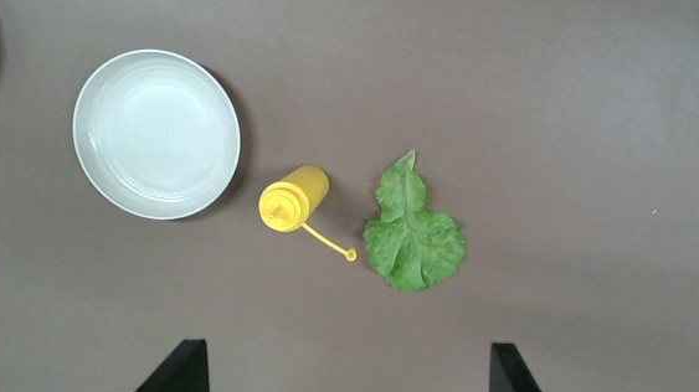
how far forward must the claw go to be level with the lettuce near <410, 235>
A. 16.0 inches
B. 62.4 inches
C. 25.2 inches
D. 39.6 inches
A. 16.0 inches
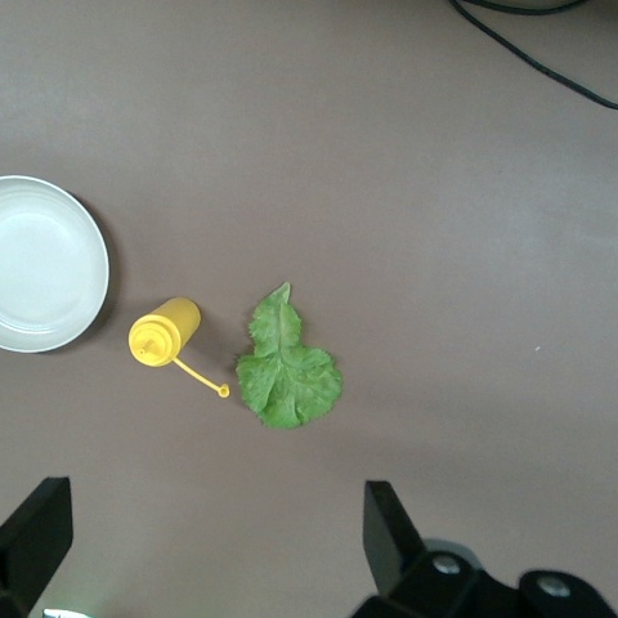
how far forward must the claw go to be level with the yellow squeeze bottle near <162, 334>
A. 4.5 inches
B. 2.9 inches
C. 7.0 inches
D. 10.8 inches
D. 10.8 inches
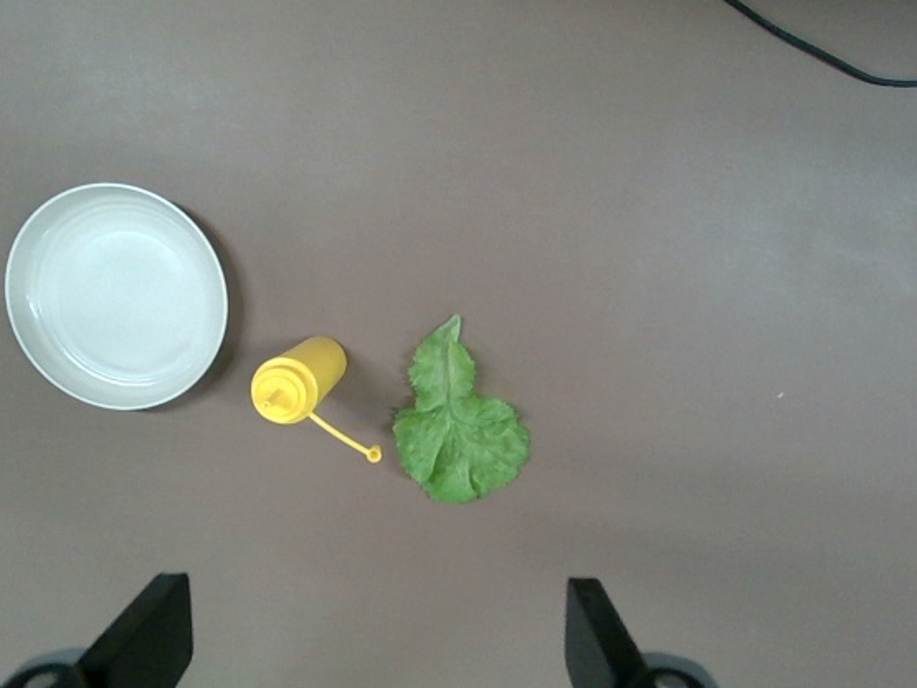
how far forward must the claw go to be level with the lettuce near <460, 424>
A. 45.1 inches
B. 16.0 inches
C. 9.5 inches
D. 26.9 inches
B. 16.0 inches
